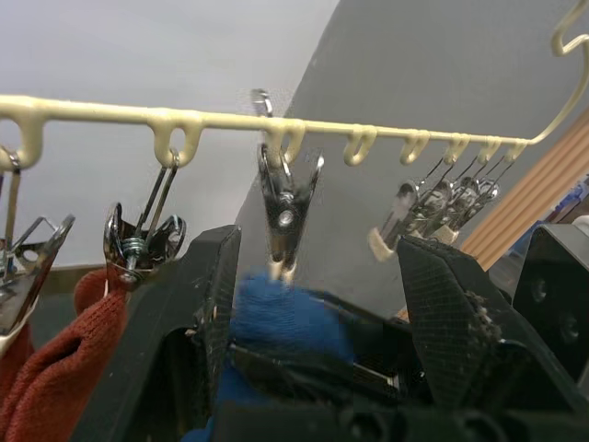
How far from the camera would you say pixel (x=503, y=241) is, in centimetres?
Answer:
41.6
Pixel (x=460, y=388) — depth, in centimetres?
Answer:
7.1
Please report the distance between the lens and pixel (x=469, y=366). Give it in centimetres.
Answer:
6.9
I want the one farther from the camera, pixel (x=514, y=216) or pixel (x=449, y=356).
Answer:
pixel (x=514, y=216)
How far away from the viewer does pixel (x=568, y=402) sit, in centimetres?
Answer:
5.7
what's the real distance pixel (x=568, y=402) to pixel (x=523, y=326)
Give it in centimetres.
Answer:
1.3
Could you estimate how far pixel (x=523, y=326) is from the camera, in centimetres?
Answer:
6.5
